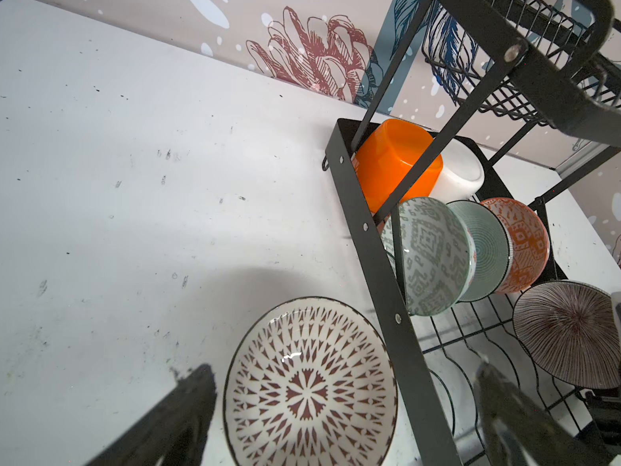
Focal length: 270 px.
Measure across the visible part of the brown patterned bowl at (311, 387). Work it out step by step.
Real size ≈ 11.3 cm
Edges: (225, 382), (395, 380)
Apparent size = √((395 − 225)² + (382 − 380)²) = 170 px
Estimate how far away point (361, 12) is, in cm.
45.4
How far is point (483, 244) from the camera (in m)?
0.31
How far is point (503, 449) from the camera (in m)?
0.08
